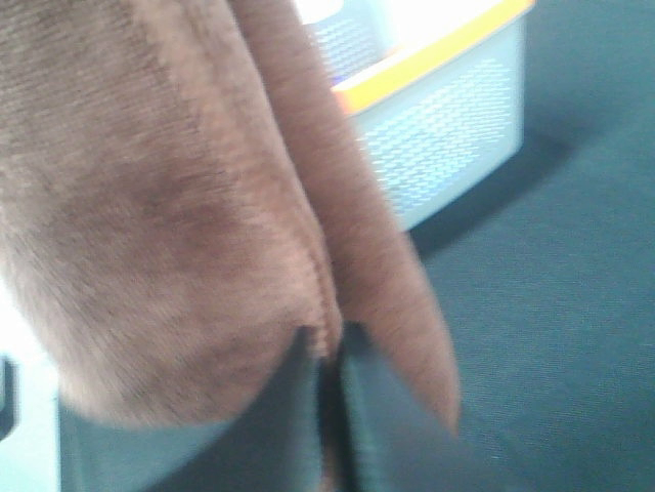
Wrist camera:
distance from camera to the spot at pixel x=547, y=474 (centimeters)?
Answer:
31.8
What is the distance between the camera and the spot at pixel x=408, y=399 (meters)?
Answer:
0.085
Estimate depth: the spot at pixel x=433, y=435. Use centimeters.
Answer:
7.4
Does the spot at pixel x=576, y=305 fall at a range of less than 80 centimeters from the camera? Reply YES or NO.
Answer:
YES.
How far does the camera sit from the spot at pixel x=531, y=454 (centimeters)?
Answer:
32.7
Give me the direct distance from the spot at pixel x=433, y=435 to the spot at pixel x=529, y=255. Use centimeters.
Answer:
38.1
